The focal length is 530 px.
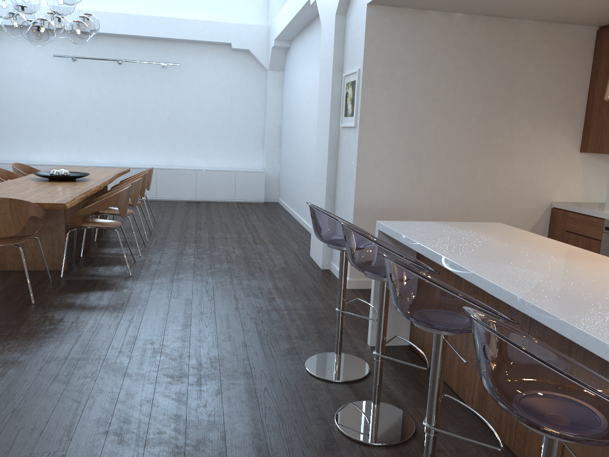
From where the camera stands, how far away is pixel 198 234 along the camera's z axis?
7.04m

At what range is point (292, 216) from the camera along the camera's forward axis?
8940mm

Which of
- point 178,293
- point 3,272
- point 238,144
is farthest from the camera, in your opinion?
point 238,144

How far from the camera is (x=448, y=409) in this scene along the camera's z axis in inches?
110

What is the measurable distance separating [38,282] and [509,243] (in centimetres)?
390

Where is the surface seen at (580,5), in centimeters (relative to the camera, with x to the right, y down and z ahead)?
(218, -176, 416)

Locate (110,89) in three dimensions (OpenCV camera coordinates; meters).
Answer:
(-3.64, -2.61, 9.93)

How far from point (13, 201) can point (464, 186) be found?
12.5 ft

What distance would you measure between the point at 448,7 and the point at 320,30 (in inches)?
115

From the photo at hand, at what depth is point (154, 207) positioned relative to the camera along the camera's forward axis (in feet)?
30.2

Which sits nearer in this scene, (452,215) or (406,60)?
(406,60)

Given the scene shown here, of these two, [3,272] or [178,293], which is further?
[3,272]

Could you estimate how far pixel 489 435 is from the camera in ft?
8.43

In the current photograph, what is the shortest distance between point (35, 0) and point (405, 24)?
10.7 feet

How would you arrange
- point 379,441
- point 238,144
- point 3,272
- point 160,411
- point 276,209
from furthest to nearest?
point 238,144 > point 276,209 > point 3,272 > point 160,411 > point 379,441

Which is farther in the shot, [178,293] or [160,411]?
[178,293]

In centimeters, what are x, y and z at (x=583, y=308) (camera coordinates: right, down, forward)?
(96, 28, 182)

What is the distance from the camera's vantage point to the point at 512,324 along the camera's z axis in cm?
244

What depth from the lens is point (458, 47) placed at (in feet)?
15.4

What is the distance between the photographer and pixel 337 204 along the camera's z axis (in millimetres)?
5336

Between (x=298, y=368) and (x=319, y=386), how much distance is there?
0.84ft

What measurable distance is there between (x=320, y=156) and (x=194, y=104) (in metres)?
5.38

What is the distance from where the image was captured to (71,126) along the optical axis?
991 centimetres
